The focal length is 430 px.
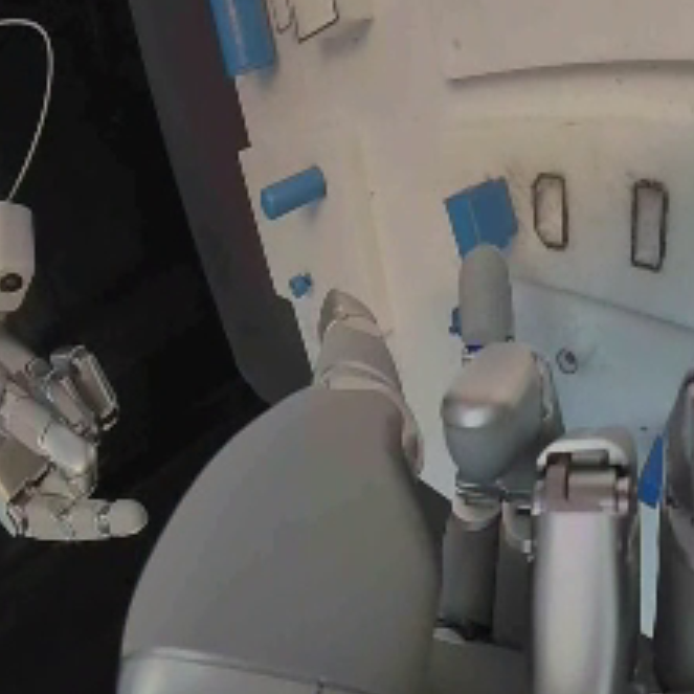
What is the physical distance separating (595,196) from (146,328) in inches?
31.98

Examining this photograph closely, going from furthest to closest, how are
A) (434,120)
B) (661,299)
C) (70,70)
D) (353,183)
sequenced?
(70,70) → (353,183) → (434,120) → (661,299)

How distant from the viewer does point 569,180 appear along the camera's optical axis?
0.430ft

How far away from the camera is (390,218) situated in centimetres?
22.3

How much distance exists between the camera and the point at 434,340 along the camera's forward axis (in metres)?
0.234

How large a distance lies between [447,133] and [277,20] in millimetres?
123

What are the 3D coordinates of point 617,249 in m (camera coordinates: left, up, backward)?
(-0.091, 0.028, -0.126)

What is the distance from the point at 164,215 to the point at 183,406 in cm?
30.9

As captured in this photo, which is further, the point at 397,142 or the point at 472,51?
the point at 397,142

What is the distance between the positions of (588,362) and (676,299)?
0.050 meters

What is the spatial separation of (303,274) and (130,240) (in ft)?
1.883

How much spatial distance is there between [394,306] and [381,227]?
0.040 m

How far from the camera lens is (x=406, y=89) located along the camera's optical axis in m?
0.182

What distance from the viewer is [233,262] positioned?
18.31 inches

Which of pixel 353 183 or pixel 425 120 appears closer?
pixel 425 120

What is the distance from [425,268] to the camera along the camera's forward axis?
0.217 metres

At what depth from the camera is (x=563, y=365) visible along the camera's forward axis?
0.168 m

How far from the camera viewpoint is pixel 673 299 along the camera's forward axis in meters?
0.114

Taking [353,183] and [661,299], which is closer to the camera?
[661,299]

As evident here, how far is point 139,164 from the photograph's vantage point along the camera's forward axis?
0.709m

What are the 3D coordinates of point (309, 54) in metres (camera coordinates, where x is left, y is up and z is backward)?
(0.025, 0.133, -0.227)

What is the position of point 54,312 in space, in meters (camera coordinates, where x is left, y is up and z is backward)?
(0.540, 0.059, -0.703)

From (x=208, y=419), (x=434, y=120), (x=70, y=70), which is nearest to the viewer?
(x=434, y=120)
